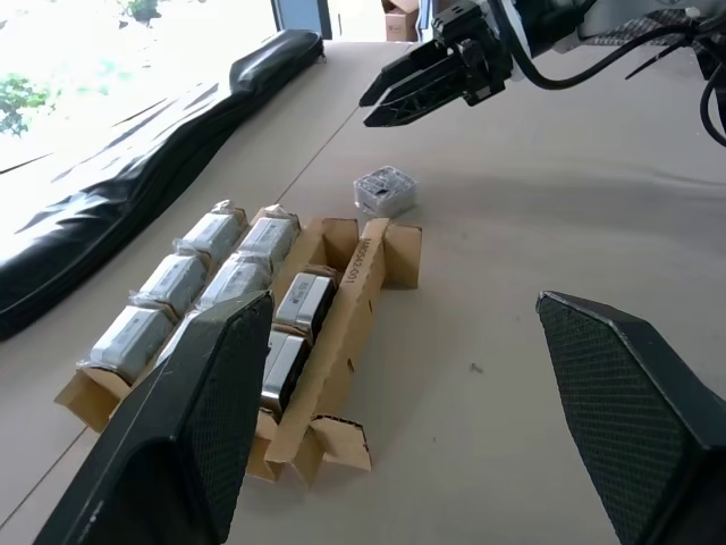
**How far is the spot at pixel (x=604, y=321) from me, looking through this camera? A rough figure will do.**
The z-distance from the camera to the spot at pixel (x=604, y=321) is 8 centimetres.

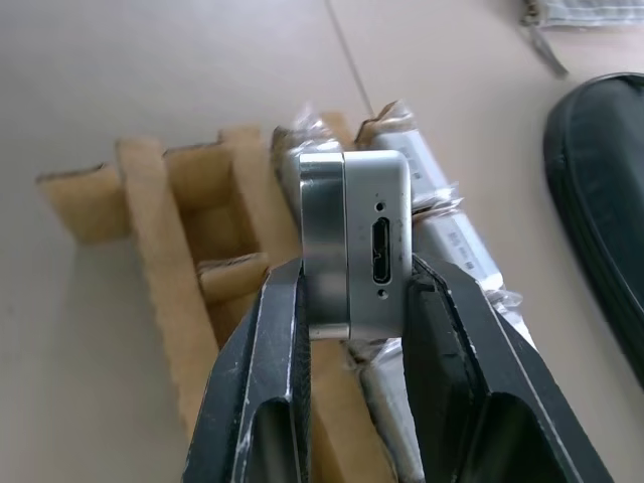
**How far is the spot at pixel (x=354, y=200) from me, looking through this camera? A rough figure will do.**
The z-distance from the camera to the spot at pixel (x=354, y=200) is 9 centimetres.

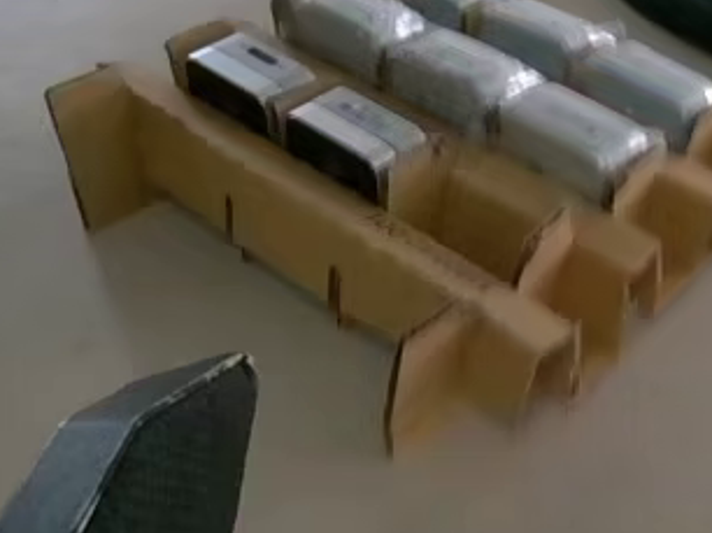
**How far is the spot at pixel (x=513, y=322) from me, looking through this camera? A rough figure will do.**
The z-distance from the camera to the spot at pixel (x=513, y=322) is 23 centimetres.

